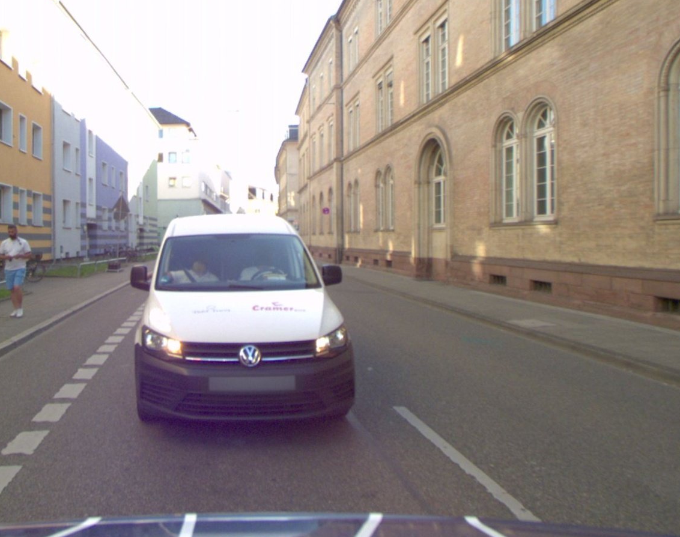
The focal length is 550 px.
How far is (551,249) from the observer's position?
13249 millimetres

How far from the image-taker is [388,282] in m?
20.1

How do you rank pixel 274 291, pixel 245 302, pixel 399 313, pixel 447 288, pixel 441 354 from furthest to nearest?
pixel 447 288
pixel 399 313
pixel 441 354
pixel 274 291
pixel 245 302

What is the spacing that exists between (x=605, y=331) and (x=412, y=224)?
37.0 feet

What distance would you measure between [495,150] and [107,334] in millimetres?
10948

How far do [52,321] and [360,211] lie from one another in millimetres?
20359

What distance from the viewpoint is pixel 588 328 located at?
1091 cm

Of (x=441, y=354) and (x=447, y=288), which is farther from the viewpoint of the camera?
(x=447, y=288)

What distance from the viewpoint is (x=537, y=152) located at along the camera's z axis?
14.1 m

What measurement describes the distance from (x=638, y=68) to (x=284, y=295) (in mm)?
8508

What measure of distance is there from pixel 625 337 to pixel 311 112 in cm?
3364

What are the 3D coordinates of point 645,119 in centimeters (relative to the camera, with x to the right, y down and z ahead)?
(474, -249, 1062)

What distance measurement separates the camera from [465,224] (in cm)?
1720

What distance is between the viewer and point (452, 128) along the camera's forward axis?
1793cm

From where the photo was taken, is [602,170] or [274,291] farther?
[602,170]

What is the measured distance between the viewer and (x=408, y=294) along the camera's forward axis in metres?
16.5

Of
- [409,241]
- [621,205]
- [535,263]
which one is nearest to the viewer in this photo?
[621,205]

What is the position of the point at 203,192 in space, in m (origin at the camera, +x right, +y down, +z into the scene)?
(-17.24, -9.41, 65.56)

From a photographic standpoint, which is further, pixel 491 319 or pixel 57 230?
pixel 57 230

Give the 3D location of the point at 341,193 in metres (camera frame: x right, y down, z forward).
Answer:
(-0.32, -4.31, 32.10)

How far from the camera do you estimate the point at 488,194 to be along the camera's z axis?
15.9 meters

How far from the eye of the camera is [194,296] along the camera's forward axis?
18.9 feet

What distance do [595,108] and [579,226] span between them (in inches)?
88.1
